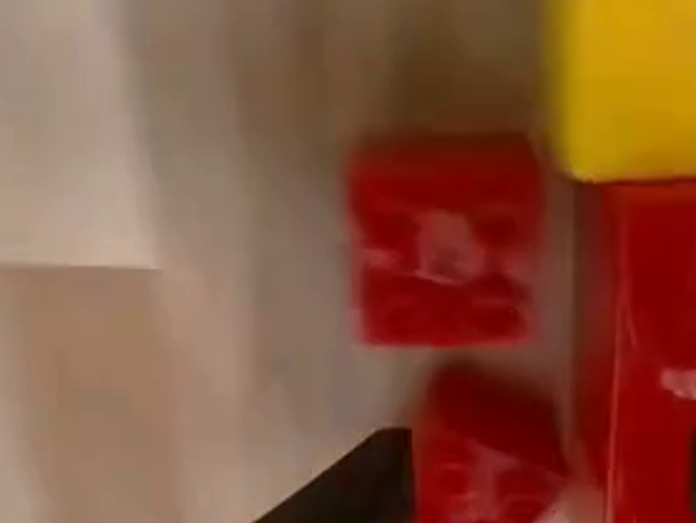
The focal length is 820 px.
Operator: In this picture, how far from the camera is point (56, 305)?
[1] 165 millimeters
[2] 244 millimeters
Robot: 1
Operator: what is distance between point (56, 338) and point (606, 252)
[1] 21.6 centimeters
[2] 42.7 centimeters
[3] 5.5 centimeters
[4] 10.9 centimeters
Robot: 4
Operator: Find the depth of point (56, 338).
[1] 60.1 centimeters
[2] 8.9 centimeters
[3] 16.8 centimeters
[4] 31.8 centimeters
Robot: 3
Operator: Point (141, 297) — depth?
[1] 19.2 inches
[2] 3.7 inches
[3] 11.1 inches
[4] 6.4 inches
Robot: 4
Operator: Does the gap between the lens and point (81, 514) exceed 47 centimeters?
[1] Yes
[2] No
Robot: 2
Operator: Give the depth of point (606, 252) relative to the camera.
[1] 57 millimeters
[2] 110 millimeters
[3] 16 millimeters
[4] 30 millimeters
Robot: 2
